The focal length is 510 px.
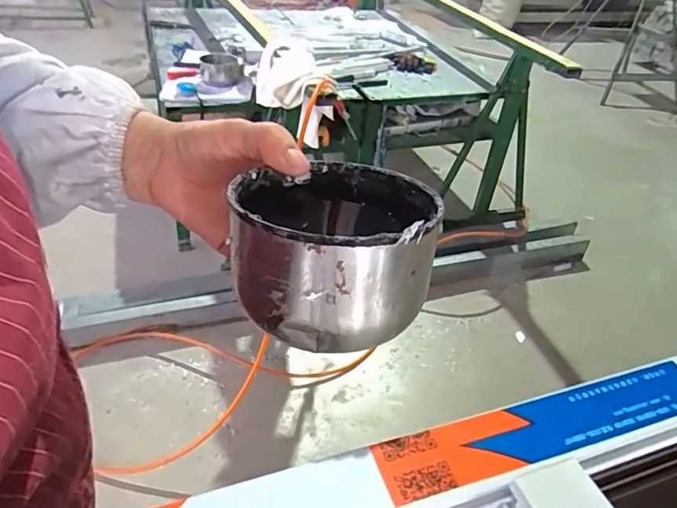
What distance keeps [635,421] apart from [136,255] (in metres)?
2.181

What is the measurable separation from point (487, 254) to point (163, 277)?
1379 mm

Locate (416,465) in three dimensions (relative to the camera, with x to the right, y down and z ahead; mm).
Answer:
(28, 76, 183)

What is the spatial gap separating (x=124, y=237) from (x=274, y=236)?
7.041ft

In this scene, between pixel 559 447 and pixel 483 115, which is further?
pixel 483 115

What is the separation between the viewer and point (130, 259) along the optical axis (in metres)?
2.141

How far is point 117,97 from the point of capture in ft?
1.052

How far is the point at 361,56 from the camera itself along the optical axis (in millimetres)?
2424

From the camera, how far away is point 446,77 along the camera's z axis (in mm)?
2322

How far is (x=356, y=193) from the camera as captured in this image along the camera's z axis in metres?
0.292

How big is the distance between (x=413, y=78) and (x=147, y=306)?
4.946ft

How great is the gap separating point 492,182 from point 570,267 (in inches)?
21.98

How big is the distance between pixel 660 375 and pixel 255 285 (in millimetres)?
185

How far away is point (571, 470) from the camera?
18.7 cm

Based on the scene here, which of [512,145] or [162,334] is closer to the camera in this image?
[162,334]

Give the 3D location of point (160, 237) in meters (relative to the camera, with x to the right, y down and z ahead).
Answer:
(-0.765, -0.072, 2.175)

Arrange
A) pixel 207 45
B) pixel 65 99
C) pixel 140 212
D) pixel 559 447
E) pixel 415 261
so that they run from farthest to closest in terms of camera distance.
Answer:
1. pixel 207 45
2. pixel 140 212
3. pixel 65 99
4. pixel 415 261
5. pixel 559 447

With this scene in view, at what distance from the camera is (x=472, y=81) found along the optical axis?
2267 millimetres

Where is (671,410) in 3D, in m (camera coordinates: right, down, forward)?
(0.139, 0.065, 0.212)

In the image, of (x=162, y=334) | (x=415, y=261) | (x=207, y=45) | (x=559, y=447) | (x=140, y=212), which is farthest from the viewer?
(x=207, y=45)

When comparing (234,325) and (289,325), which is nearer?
(289,325)

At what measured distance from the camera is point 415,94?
2.136 m

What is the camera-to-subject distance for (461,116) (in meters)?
2.438
